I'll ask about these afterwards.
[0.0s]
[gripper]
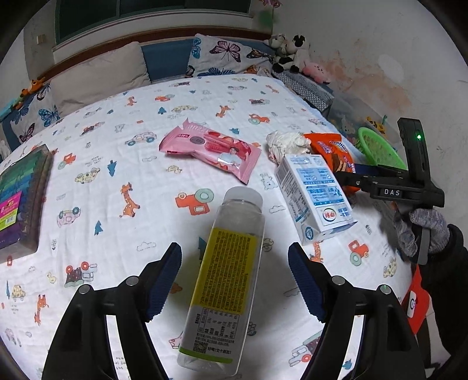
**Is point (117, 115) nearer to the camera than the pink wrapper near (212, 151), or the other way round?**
The pink wrapper near (212, 151) is closer to the camera.

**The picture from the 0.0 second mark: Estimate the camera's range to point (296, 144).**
21.7 cm or so.

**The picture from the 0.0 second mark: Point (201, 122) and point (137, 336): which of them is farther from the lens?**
Farther: point (201, 122)

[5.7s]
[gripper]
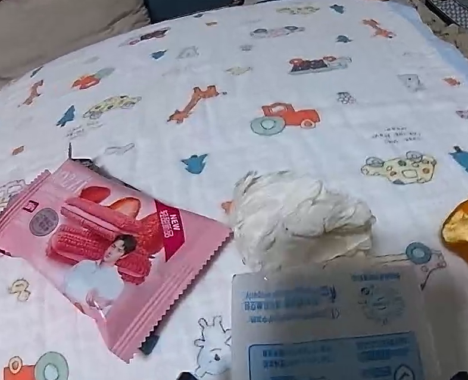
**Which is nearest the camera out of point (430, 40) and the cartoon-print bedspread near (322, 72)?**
The cartoon-print bedspread near (322, 72), by the look of it.

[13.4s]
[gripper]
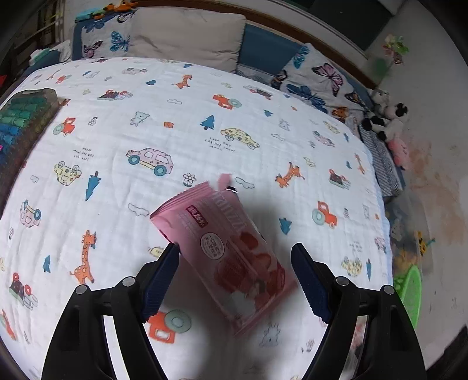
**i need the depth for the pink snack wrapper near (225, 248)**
12.7 cm from the camera.

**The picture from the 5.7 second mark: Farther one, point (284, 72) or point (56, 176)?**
Point (284, 72) is deeper.

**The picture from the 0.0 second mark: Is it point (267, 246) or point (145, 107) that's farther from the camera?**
Looks like point (145, 107).

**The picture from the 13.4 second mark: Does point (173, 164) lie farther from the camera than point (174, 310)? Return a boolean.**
True

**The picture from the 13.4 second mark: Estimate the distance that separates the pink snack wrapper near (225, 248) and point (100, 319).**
It's about 9.6 cm.

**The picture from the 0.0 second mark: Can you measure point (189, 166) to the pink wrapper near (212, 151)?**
Straight line: 4.2 cm.

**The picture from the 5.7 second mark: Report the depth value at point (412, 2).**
88.0 cm or so.

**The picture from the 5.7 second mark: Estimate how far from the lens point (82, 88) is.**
Looks like 33.3 cm.

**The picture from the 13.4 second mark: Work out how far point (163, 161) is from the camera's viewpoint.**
17.4 cm or so.

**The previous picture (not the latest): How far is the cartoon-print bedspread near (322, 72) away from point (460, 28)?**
It comes to 86.3 cm.

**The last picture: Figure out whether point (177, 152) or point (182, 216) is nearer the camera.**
It looks like point (182, 216) is nearer.

